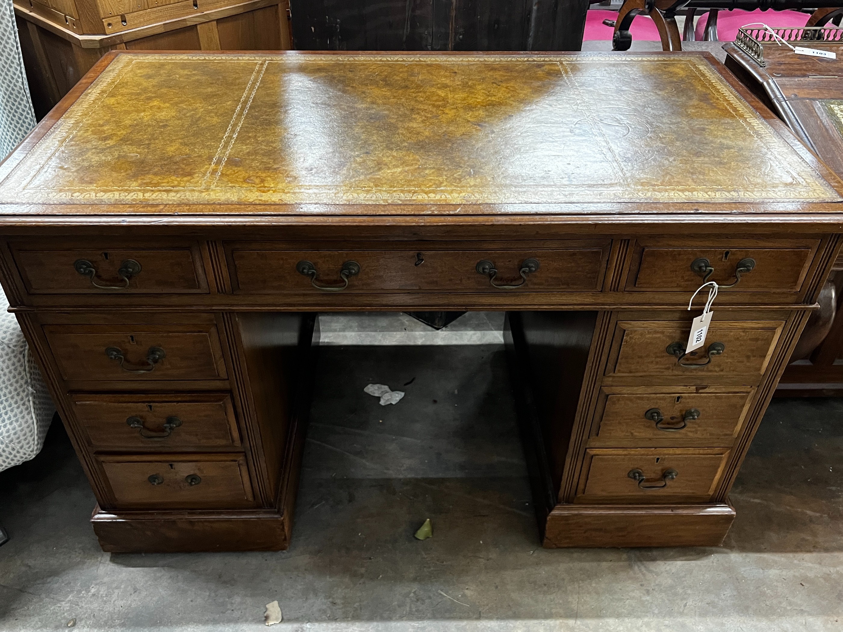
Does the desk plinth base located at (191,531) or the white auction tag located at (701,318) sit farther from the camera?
Farther: the desk plinth base
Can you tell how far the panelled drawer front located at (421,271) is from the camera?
1.42 metres.
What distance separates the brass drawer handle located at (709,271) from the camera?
It's 1.42 metres away.
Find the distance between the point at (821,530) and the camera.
Its depth is about 1.87 metres.
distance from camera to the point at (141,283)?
Close to 1.41 metres.
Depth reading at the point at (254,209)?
Roughly 1.35 metres from the viewpoint.
